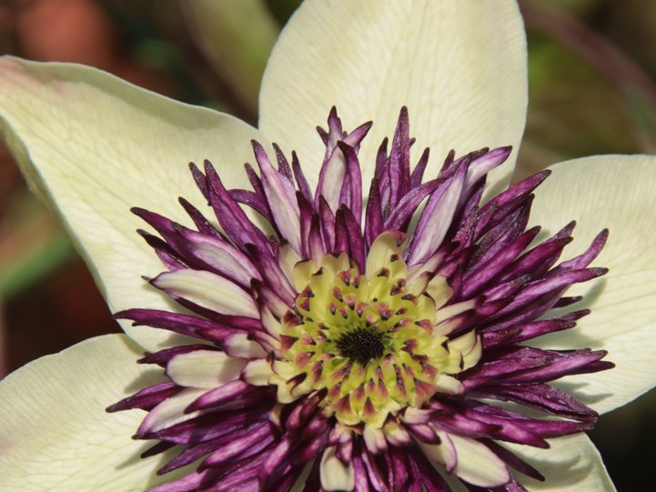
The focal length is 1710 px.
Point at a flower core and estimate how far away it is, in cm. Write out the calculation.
Location: (360, 353)
Edges: (116, 406), (600, 270)
Apparent size = sqrt((600 - 116)**2 + (406 - 270)**2) = 503 px
Real size ~ 4.1 cm
Distance = focal length * real size / apparent size = 1710 * 4.1 / 503 = 13.9 cm
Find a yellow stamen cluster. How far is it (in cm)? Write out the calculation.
Location: (367, 337)
Edges: (279, 340), (474, 336)
Apparent size = sqrt((474 - 279)**2 + (340 - 336)**2) = 195 px
Real size ~ 1.6 cm
Distance = focal length * real size / apparent size = 1710 * 1.6 / 195 = 14.0 cm
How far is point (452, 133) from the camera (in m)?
0.15
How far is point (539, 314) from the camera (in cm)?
14.2
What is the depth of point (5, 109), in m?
0.14
